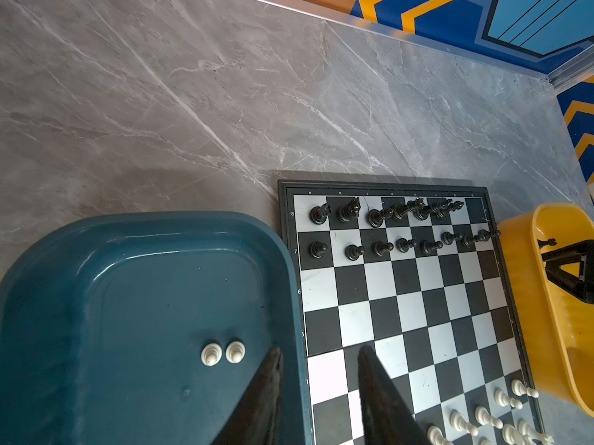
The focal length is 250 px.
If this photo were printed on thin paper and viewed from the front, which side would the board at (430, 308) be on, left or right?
Right
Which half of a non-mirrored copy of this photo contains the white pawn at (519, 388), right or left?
Right
